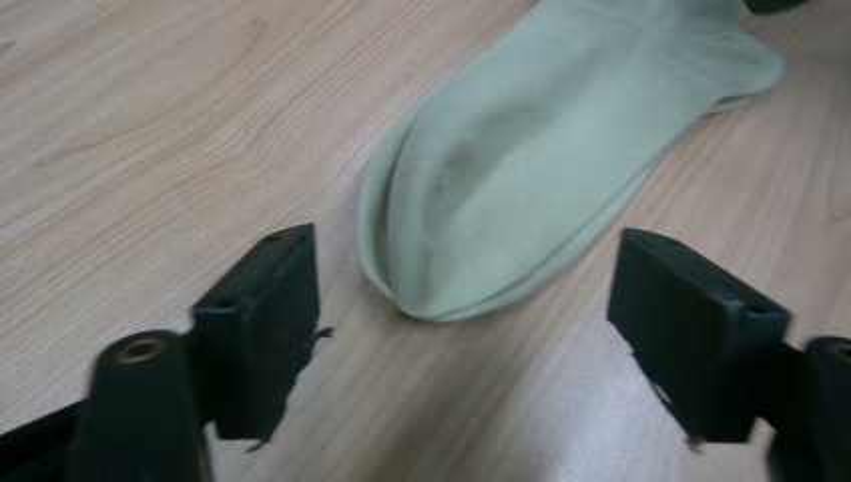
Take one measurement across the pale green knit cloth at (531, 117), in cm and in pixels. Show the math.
True size ≈ 7.4 cm
Endpoints: (479, 57), (617, 214)
Apparent size = √((617 − 479)² + (214 − 57)²) = 209 px
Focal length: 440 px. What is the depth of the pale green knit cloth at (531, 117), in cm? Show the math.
Distance from the camera = focal length × true size ÷ apparent size = 440 × 7.4 ÷ 209 = 15.6 cm
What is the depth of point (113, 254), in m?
0.138
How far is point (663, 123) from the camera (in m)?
0.169
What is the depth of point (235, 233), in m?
0.143
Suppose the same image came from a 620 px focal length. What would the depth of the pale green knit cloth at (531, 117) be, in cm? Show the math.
Distance from the camera = focal length × true size ÷ apparent size = 620 × 7.4 ÷ 209 = 22.0 cm
